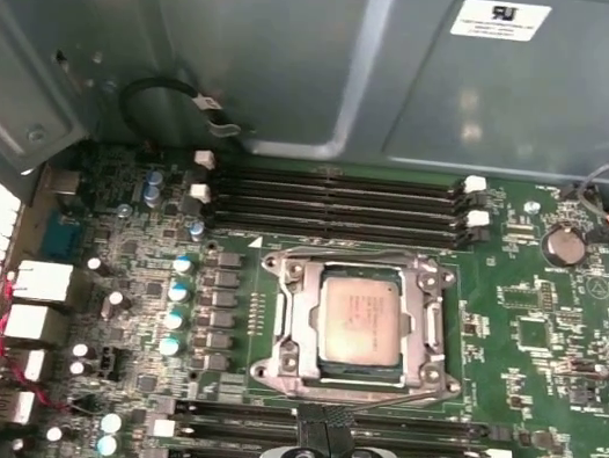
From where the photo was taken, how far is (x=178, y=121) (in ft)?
0.78

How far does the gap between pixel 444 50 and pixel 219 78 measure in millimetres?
99

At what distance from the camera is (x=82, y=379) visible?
0.21 meters

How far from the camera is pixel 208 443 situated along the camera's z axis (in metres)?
0.20

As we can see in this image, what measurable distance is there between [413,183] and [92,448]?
8.30 inches

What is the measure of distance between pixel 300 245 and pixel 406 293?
0.06 metres

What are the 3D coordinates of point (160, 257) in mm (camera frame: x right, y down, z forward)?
(-76, 15, 238)

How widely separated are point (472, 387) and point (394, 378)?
41 mm

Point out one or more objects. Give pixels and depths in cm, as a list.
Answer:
- cpu cover [292, 326]: 22.6 cm
- green motherboard [522, 331]: 24.0 cm

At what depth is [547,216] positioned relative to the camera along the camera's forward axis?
266 mm

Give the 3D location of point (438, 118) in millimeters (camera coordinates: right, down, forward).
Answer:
(65, -54, 226)

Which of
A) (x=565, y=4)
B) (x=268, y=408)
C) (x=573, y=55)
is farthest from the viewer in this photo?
(x=268, y=408)

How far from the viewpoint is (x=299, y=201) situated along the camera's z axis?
25.4 centimetres

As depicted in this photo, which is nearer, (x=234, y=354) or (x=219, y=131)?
(x=234, y=354)

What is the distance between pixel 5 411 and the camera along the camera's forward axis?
0.19 metres

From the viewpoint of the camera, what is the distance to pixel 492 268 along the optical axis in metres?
0.25

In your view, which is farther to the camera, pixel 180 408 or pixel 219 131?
pixel 219 131

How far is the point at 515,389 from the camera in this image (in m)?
0.23
